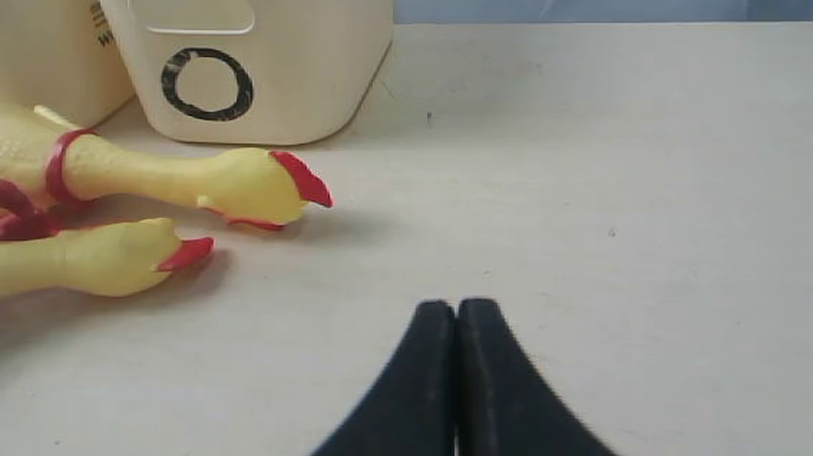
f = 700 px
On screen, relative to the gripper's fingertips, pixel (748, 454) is lower.
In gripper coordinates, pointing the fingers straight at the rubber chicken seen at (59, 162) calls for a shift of 23cm to the left and 7cm down.
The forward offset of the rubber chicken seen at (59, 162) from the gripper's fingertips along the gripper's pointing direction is 29cm.
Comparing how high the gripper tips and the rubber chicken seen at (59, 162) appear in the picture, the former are lower.
